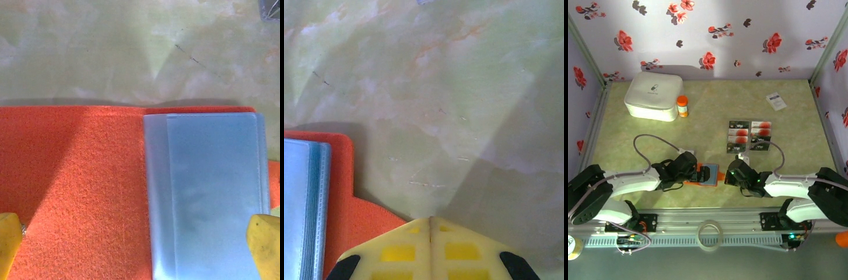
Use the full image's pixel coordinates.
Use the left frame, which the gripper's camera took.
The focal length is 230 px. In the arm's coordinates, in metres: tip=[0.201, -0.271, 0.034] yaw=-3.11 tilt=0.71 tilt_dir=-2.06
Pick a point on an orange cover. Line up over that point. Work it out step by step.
Orange cover: pixel (60, 186)
Going straight down, the gripper lands at: (118, 204)
Gap right in the picture: about -0.028 m
Gap up in the picture: about 0.009 m
Picture right, in the arm's axes = (cos(yaw), sin(yaw)) = (cos(-3.11), sin(-3.11)) = (-1.000, -0.032)
Picture up, in the arm's axes = (-sin(yaw), cos(yaw)) = (0.032, -1.000)
Move = gap right * picture right + gap up * picture up = -0.028 * (-1.000, -0.032) + 0.009 * (0.032, -1.000) = (0.028, -0.008) m
Goal = tip + move = (0.201, -0.271) + (0.028, -0.008) = (0.229, -0.279) m
Length of the move = sqrt(0.028^2 + (-0.008)^2) = 0.029 m
Lined up before the move (within 0.02 m)? 0.029 >= 0.02, so no
